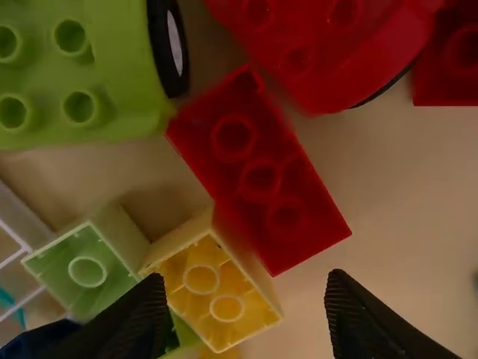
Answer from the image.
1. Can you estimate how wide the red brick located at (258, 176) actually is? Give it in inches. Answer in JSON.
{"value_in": 1.3}
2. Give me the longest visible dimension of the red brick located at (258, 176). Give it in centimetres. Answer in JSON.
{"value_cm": 6.6}
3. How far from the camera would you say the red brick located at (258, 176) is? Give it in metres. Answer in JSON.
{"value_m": 0.096}
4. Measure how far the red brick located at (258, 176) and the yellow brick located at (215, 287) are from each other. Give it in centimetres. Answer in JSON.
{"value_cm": 4.6}
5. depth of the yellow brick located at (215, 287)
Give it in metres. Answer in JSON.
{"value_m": 0.109}
